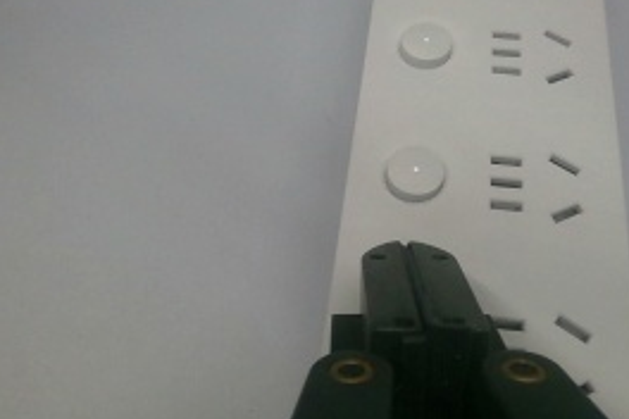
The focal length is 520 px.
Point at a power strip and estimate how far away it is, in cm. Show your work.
Location: (475, 124)
Edges: (344, 209), (623, 209)
Size in pixels = 623 - 344 = 279 px
Real size ≈ 7.0 cm
Distance from the camera = focal length * real size / size in pixels = 520 * 7.0 / 279 = 13.0 cm
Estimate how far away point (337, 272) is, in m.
0.106
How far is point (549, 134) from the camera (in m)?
0.140
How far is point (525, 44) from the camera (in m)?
0.154
